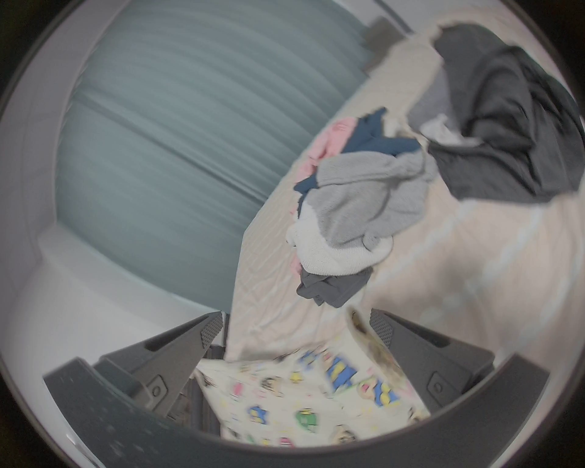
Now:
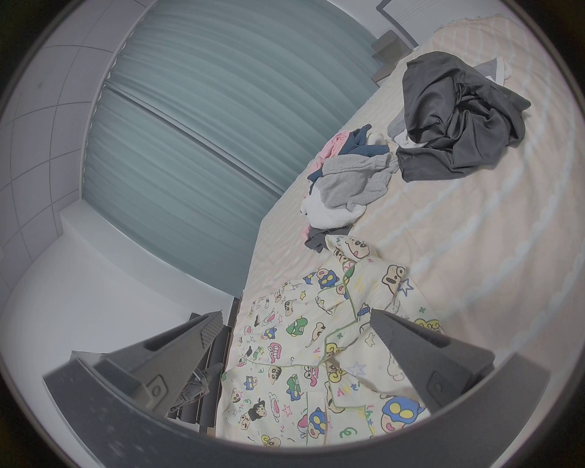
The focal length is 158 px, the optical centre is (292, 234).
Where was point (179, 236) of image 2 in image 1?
[158, 254]
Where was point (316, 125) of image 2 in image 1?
[299, 121]
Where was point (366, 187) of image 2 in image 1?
[389, 205]
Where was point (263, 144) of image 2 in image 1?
[240, 146]
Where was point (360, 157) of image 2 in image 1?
[381, 157]
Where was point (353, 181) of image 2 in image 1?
[371, 197]
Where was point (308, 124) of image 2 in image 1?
[290, 120]
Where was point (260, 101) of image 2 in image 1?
[234, 97]
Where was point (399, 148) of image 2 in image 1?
[433, 144]
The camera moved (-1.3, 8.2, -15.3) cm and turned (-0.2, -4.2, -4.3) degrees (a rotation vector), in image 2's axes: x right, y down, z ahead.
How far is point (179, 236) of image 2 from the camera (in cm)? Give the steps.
In image 1: (158, 254)
Lens distortion: too large to triangulate
Depth by eye ≈ 158.8 cm
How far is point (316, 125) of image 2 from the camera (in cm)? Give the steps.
In image 1: (299, 121)
Lens distortion: too large to triangulate
Depth by eye ≈ 114.3 cm
